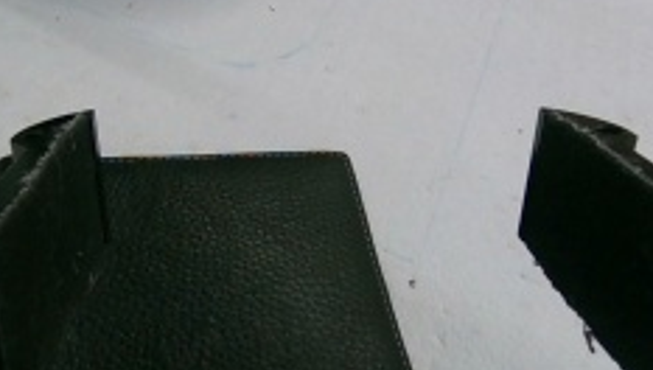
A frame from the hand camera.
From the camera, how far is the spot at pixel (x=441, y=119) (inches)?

9.7 in

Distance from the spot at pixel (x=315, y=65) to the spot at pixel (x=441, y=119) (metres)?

0.055 m

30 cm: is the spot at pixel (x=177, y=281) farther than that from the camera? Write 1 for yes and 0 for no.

0

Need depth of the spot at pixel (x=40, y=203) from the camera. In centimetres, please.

8.3 cm

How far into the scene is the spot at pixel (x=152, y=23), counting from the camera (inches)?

9.7 in

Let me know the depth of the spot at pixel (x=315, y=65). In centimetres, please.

25.2 cm

